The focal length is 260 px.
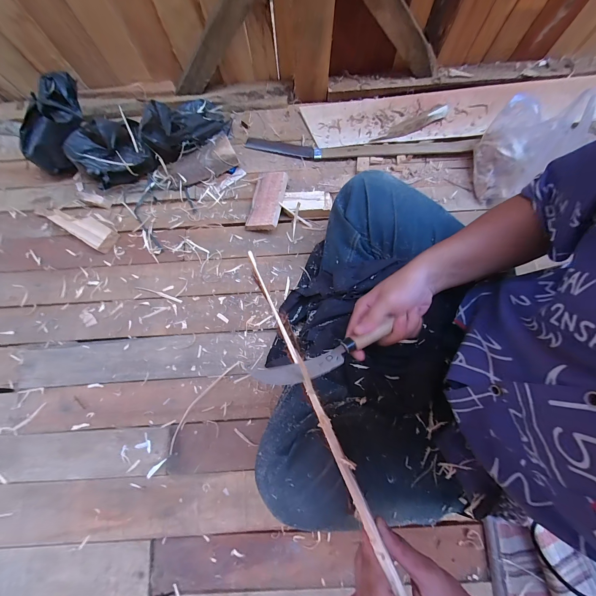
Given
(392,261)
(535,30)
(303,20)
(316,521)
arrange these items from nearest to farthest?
1. (316,521)
2. (392,261)
3. (303,20)
4. (535,30)

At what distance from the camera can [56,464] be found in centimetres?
54.1

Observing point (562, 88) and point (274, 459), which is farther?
point (562, 88)

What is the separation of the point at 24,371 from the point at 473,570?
0.991 m

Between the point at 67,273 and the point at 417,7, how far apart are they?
109.2cm

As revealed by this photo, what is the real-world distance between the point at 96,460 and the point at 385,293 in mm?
655

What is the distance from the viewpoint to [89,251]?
2.135 feet

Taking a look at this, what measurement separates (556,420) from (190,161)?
0.803 meters

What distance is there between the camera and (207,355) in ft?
1.902

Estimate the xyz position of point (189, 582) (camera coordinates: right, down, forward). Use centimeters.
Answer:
(-20.1, 52.7, 48.9)

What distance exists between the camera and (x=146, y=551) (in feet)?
1.650

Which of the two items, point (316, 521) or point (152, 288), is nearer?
point (316, 521)

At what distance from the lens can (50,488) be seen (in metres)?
0.528

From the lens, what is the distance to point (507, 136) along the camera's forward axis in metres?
0.579

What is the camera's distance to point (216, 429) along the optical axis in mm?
546

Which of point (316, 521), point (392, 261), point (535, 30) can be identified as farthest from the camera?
point (535, 30)

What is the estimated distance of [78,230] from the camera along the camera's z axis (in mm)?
630

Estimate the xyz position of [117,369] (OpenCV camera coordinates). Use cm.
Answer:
(-39.7, 15.6, 58.2)

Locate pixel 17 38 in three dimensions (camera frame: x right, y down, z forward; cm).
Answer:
(-62.8, -58.1, 59.2)

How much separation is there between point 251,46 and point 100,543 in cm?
112.3

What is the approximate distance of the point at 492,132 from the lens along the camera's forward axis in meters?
0.597

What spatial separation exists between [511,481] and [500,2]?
2.995 feet

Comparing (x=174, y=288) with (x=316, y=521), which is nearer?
(x=316, y=521)
